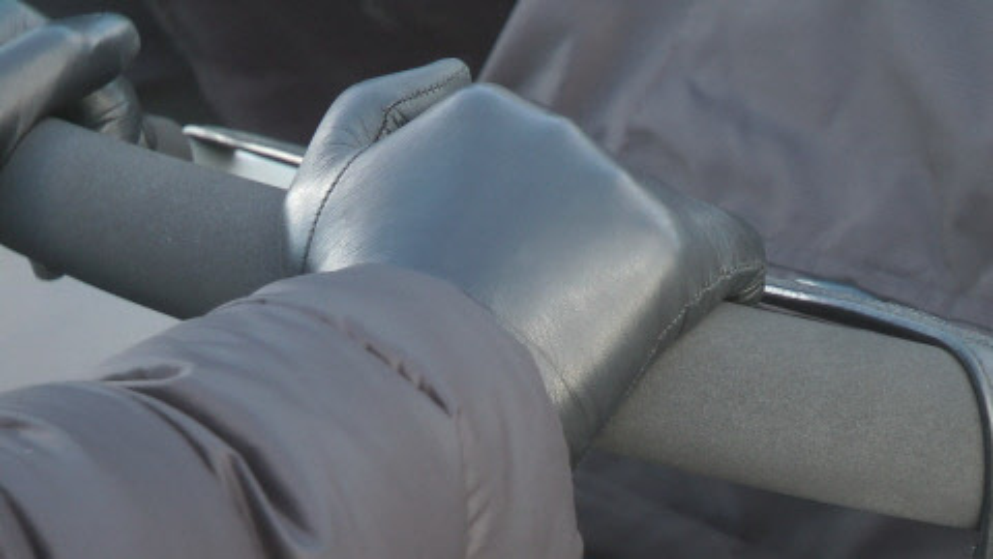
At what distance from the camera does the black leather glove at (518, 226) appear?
0.446 meters

